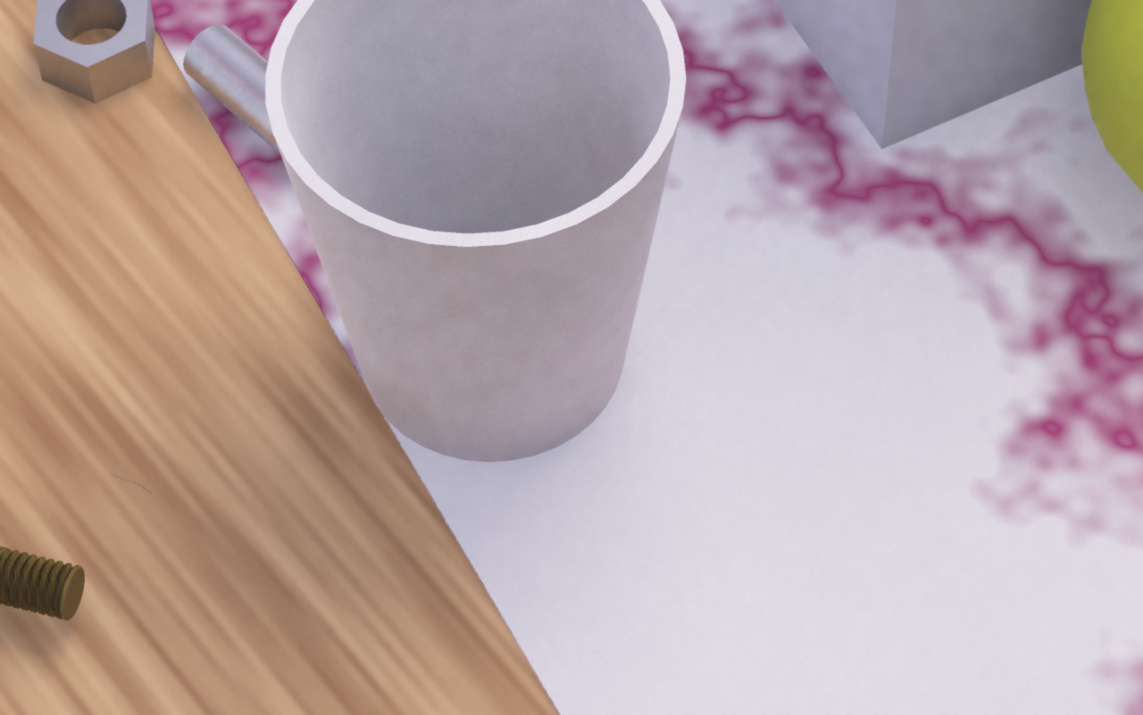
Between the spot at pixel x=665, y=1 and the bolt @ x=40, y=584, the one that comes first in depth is the bolt @ x=40, y=584.
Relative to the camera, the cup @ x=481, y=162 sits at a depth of 71.0 cm.
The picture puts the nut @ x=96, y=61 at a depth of 75.1 cm.
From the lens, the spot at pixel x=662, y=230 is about 73.6 cm away.
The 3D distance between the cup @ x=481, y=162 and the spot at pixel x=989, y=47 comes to 12.0 cm.
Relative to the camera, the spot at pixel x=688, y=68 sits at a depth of 76.3 cm.
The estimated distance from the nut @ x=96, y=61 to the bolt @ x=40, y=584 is 14.0 cm.
